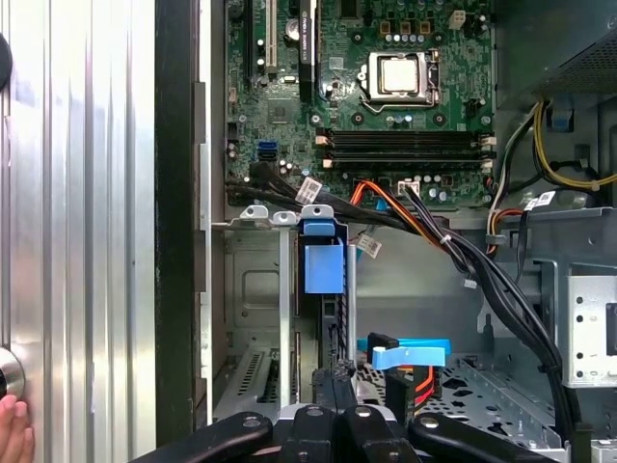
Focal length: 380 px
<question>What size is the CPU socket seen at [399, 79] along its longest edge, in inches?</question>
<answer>Estimated 2.8 inches.</answer>
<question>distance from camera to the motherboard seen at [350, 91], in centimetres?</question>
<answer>That's 34.8 centimetres.</answer>
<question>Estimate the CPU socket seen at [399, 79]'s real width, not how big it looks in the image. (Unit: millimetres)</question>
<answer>Looks like 49 millimetres.</answer>
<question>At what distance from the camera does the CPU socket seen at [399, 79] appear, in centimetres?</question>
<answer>That's 34.4 centimetres.</answer>
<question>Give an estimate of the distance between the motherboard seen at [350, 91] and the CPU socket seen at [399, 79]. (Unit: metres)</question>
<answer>0.045 metres</answer>
